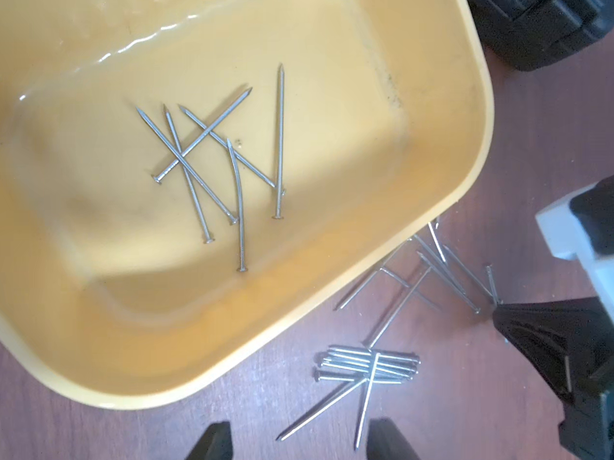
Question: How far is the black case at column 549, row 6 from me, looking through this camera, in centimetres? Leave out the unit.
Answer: 20.5

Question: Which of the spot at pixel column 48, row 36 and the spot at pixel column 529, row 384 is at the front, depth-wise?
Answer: spot at pixel column 48, row 36

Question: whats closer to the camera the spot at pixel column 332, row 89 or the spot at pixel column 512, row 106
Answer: spot at pixel column 332, row 89

